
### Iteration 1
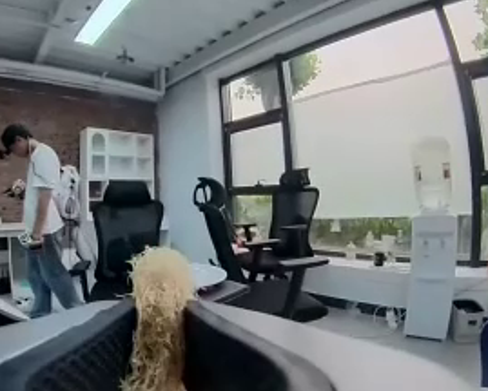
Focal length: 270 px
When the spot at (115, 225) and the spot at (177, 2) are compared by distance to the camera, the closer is the spot at (115, 225).
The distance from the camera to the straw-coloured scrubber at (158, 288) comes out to 10 centimetres.
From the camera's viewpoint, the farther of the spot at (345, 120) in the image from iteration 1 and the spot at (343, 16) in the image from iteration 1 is the spot at (345, 120) in the image from iteration 1.

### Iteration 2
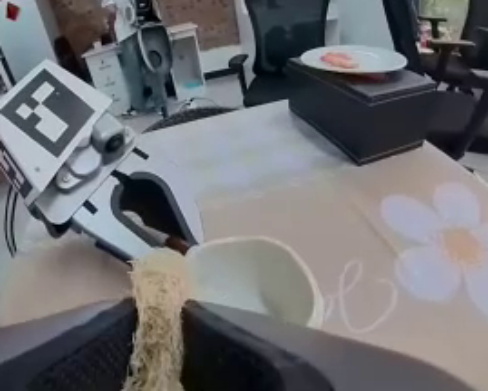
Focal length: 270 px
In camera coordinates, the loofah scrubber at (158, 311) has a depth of 10 centimetres.
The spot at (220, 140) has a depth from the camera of 45 centimetres.
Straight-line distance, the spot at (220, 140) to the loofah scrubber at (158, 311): 37 centimetres.
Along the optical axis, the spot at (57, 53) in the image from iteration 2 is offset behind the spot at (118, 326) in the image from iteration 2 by 197 centimetres.
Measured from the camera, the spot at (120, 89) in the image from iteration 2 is 249 centimetres away.
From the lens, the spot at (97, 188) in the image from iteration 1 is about 293 centimetres away.
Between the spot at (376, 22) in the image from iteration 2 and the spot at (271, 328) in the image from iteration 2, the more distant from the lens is the spot at (376, 22) in the image from iteration 2.
